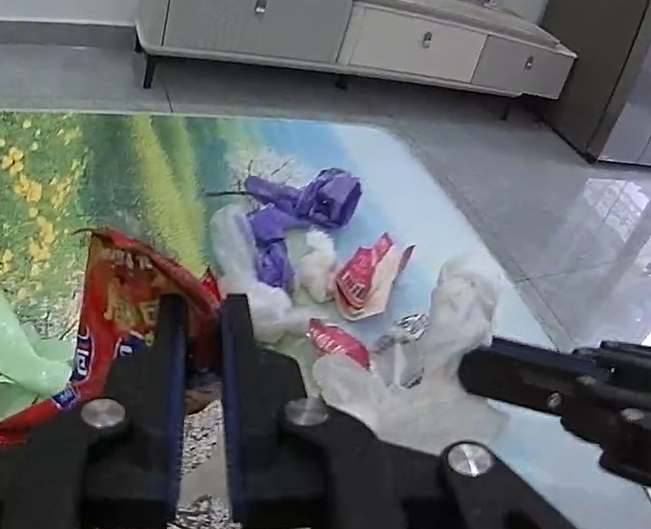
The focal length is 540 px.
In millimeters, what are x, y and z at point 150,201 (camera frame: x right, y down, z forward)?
(-138, -49, 406)

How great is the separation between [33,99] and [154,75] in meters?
0.43

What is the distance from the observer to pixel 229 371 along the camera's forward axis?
0.316 feet

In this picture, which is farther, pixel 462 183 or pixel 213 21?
pixel 462 183

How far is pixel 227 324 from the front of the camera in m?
0.11

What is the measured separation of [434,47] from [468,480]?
6.348 ft

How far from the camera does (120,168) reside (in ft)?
1.39

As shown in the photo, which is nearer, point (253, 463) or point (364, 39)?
point (253, 463)

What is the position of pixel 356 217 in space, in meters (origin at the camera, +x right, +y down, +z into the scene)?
(0.028, -0.041, 0.478)

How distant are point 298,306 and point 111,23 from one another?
1.60m

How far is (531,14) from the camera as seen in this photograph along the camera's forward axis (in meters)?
2.22

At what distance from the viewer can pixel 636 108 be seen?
6.616ft

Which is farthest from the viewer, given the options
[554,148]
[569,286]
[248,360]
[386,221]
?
[554,148]

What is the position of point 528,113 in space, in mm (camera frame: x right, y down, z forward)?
(1027, -684, 2424)

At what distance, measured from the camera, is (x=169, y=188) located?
0.42m

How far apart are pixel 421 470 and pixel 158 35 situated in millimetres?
1550

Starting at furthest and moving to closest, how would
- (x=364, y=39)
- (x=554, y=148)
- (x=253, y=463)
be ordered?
(x=554, y=148)
(x=364, y=39)
(x=253, y=463)

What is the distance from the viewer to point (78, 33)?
1534 millimetres

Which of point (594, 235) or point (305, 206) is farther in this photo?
point (594, 235)

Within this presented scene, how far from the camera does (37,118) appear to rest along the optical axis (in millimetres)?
436

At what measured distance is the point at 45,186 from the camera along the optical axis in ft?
1.24

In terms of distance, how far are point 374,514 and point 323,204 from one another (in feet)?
1.23

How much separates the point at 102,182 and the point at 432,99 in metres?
1.94
